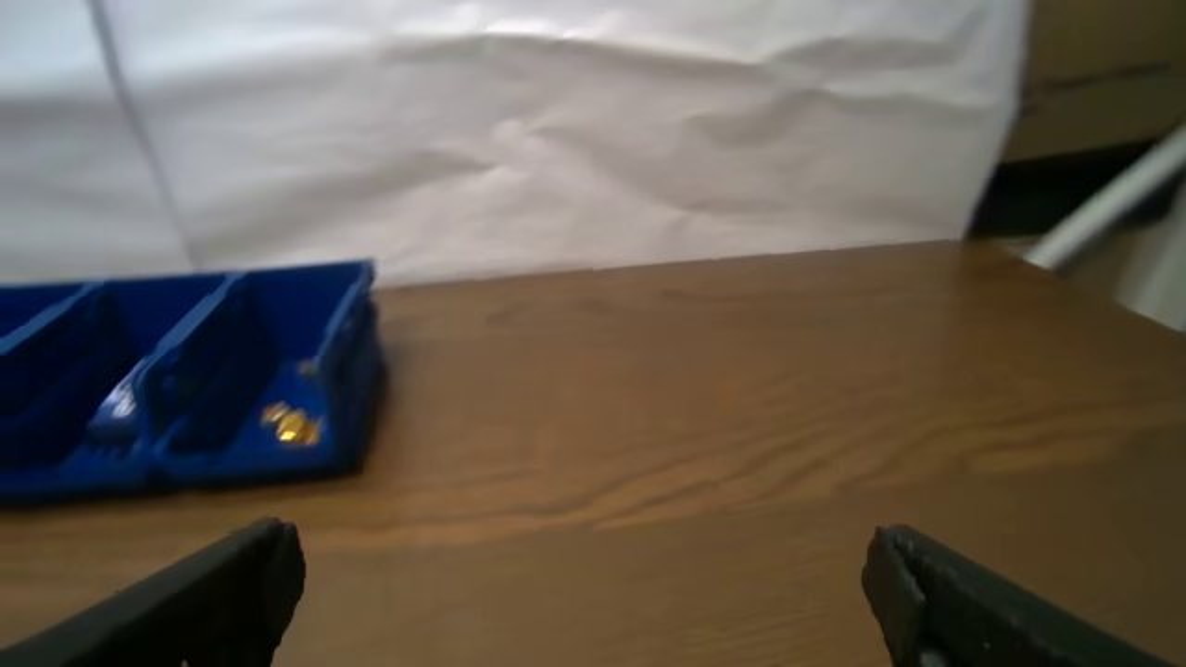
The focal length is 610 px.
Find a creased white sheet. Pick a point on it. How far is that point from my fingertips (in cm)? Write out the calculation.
Where the fingertips would meet: at (591, 526), depth ~ 9.9 cm
Creased white sheet: at (558, 130), depth ~ 55.7 cm
Ahead = object depth - fingertip depth = 55.7 - 9.9 = 45.8 cm
Right of the fingertips ~ -2.9 cm
Down from the fingertips ~ -22.2 cm
Distance = sqrt(ahead**2 + right**2 + down**2) = sqrt(45.8**2 + (-2.9)**2 + (-22.2)**2) = 51.0 cm
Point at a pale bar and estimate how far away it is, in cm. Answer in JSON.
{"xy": [1112, 208], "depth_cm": 76.3}
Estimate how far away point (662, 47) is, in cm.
53.3
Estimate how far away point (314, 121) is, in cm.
52.0
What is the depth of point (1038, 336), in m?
0.489
